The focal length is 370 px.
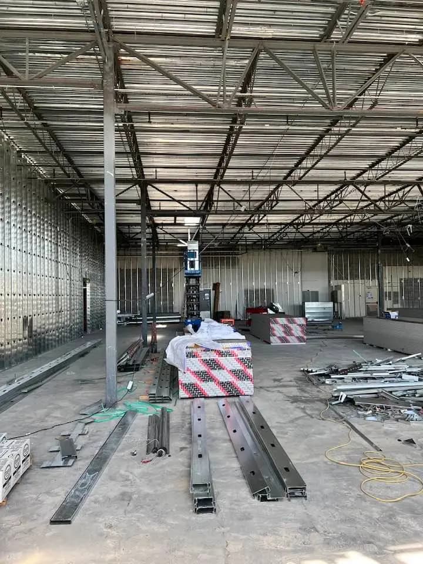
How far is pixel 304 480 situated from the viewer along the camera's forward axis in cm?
421

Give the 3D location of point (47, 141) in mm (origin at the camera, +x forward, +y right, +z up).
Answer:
(12117, -5308, 4565)

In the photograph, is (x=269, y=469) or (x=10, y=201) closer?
(x=269, y=469)

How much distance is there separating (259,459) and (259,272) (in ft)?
96.3

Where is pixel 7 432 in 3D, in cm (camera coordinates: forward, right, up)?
(591, -323, -238)

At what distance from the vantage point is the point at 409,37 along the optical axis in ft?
25.5

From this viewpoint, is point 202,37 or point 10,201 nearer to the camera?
point 202,37

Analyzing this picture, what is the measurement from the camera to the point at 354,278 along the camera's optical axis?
34250 millimetres

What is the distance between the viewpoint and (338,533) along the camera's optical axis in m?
3.24

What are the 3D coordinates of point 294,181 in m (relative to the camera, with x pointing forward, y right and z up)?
(16.25, 3.62, 4.38)

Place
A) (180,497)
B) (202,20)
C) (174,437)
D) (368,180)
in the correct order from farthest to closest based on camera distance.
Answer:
(368,180) > (202,20) > (174,437) > (180,497)

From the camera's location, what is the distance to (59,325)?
16.4 metres

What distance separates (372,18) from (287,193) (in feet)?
38.3

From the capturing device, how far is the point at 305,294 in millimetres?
33344

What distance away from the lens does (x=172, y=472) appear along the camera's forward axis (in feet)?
14.6

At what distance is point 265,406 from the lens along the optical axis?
720cm

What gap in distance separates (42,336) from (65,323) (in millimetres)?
3189

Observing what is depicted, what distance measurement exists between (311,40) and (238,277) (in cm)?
2596

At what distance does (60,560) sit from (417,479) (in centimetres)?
374

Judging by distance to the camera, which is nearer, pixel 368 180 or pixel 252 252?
pixel 368 180

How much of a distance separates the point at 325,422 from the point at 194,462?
9.00 ft

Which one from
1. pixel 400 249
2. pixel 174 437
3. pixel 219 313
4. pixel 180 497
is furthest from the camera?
pixel 400 249

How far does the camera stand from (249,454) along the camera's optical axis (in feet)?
15.8
